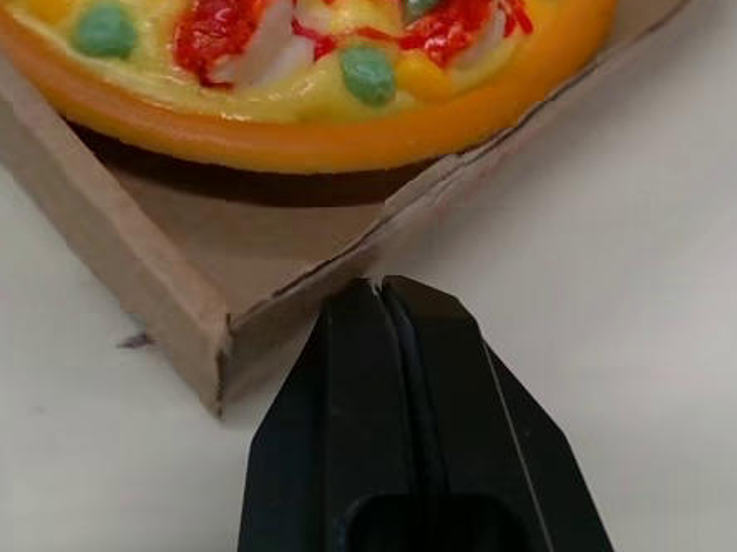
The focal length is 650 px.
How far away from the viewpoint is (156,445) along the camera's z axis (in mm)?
103

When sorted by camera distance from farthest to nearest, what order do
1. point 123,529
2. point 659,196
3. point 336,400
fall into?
point 659,196
point 123,529
point 336,400

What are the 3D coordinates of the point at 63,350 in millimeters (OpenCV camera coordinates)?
(-50, 12, 105)

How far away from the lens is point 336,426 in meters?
0.063

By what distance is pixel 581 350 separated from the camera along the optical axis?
12.5cm

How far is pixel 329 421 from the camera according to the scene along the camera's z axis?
0.063 meters

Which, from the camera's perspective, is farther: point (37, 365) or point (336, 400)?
point (37, 365)

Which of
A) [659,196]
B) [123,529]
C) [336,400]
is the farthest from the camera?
[659,196]

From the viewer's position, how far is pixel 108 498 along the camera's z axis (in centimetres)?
9.9

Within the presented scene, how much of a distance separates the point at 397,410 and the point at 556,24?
100 millimetres

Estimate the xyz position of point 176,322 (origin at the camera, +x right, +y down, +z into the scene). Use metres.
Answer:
(-0.026, 0.006, 0.085)

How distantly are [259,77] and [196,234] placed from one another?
3.0cm

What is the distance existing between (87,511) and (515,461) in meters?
0.069

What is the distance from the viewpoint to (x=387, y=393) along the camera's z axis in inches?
2.65

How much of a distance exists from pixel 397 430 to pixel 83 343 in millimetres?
65

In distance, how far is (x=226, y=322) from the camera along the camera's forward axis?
76 mm

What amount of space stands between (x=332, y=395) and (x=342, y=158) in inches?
2.16

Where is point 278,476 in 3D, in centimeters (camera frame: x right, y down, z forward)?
(-0.9, 1.9, 6.2)

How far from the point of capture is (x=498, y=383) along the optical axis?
0.235 feet

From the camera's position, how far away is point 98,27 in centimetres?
10.5

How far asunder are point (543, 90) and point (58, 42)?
8.9cm

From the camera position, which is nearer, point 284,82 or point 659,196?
point 284,82

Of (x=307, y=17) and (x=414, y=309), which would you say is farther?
(x=307, y=17)
